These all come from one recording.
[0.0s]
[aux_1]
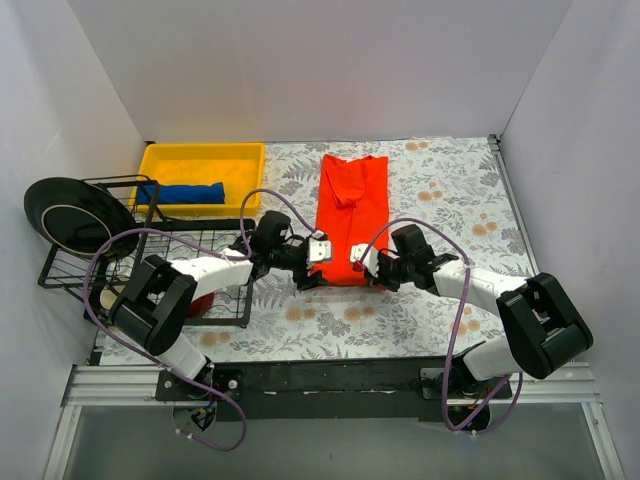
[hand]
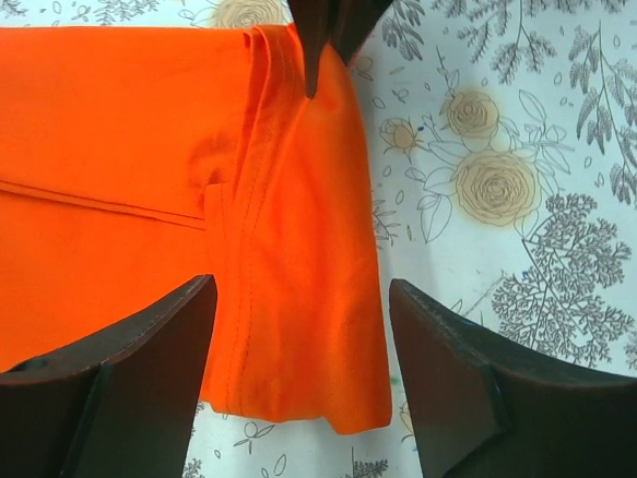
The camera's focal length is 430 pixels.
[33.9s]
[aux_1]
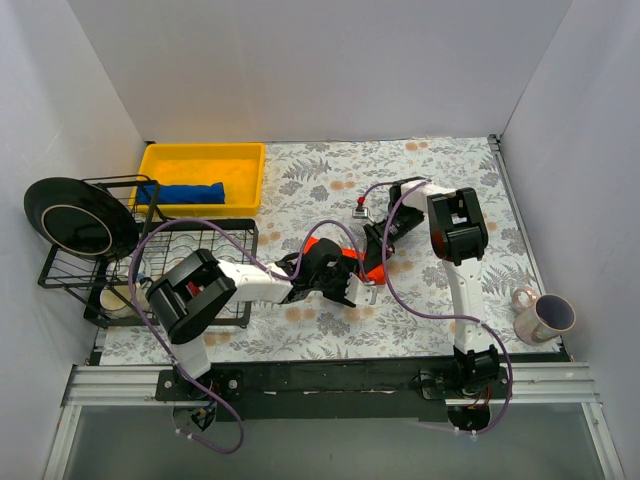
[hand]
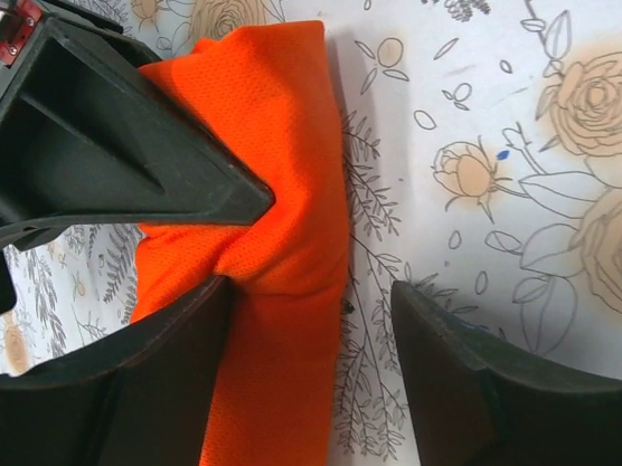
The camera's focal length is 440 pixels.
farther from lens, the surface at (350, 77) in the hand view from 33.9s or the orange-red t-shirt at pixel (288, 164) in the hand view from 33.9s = surface at (350, 77) in the hand view from 33.9s
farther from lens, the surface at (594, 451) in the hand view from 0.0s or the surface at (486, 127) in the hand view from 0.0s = surface at (486, 127) in the hand view from 0.0s
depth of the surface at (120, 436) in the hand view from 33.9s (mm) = 66
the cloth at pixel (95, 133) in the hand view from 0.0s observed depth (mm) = 238
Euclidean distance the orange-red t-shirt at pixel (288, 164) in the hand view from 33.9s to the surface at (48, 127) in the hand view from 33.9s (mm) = 80
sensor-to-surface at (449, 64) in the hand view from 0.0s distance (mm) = 233
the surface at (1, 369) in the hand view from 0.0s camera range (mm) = 218
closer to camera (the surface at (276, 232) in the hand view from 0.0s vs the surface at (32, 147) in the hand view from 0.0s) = surface at (276, 232) in the hand view from 0.0s
